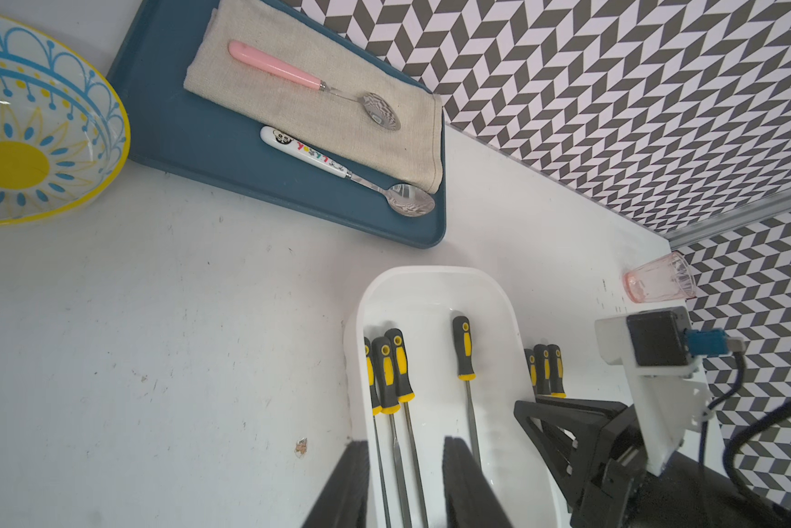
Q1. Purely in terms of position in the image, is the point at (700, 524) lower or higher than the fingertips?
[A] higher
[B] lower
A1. [B]

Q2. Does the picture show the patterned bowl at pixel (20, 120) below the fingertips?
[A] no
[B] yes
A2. [A]

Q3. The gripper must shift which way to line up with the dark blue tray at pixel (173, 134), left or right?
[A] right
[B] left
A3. [B]

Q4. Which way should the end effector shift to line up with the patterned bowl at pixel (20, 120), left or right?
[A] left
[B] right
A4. [A]

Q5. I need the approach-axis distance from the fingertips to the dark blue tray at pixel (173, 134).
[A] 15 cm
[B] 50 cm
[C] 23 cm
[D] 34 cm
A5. [C]

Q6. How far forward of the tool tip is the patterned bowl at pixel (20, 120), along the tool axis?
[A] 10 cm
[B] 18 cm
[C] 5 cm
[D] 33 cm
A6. [B]

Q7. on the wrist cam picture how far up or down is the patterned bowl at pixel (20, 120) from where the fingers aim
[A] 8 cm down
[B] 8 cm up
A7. [B]

